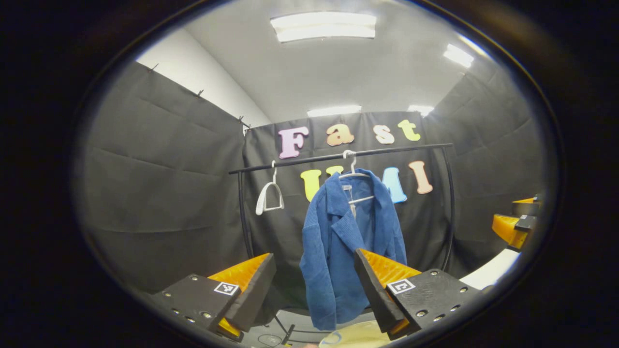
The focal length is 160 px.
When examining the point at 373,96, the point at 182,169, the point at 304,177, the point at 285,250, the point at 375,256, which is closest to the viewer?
the point at 375,256

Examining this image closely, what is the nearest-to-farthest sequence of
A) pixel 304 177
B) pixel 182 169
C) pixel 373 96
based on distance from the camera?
pixel 182 169, pixel 304 177, pixel 373 96

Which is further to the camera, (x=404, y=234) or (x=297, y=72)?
(x=297, y=72)

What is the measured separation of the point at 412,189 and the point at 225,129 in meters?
1.635

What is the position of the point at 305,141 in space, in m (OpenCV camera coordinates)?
(-0.033, -0.351, 1.339)

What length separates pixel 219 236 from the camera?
2.785ft

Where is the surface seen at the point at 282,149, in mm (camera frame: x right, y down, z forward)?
(-242, -271, 1350)

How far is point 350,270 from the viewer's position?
363 mm

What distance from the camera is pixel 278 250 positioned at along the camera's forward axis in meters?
0.943

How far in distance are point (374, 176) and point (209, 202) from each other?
100.5 cm

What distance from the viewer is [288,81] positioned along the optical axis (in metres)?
2.020

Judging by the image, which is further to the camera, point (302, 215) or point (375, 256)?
point (302, 215)

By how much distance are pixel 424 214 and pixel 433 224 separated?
0.375 ft

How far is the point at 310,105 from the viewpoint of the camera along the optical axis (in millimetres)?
2750

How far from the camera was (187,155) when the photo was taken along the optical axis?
2.556 feet

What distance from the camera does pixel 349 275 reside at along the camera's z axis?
35.8 cm

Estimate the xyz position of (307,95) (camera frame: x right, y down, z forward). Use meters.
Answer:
(-0.042, -1.659, 2.445)

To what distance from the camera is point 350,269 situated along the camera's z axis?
364 millimetres

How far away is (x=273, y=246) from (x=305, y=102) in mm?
2740

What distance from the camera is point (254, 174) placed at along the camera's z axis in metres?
1.272

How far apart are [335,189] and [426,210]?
86.0 centimetres

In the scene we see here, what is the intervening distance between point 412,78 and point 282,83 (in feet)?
7.289
